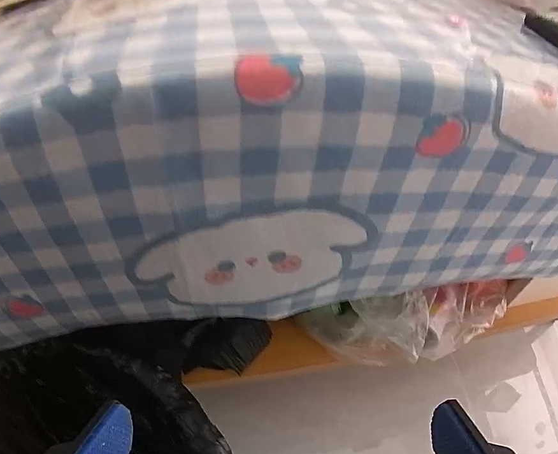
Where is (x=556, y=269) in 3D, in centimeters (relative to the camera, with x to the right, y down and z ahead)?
(24.3, 2.6, 28.2)

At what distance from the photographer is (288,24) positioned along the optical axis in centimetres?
16.0

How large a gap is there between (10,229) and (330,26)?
170 millimetres

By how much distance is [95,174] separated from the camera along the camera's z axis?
14.1 centimetres

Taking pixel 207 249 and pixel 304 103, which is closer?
pixel 304 103

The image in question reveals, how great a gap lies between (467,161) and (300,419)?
16.70 inches

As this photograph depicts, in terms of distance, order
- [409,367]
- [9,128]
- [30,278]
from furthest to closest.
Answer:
1. [409,367]
2. [30,278]
3. [9,128]

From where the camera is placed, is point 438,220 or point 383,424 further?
point 383,424

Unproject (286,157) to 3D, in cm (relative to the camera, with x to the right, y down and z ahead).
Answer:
(0.3, -2.8, 15.5)

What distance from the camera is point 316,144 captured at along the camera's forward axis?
15.2cm

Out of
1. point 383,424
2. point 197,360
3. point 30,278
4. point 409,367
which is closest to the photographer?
point 30,278

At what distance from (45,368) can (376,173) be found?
0.927 ft

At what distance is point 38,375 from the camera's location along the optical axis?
10.39 inches

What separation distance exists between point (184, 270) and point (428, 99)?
0.141 m

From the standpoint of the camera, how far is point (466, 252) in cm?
23.4

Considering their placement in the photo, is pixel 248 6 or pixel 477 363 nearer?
pixel 248 6

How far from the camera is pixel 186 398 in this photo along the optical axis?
0.790 feet

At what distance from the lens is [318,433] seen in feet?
1.525

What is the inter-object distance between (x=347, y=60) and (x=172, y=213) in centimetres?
9.5

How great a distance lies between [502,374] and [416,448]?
20.4 centimetres

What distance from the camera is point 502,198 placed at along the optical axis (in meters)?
0.195

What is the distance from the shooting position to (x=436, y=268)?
0.242m

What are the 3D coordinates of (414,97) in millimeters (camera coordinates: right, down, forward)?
(52, -52, 143)
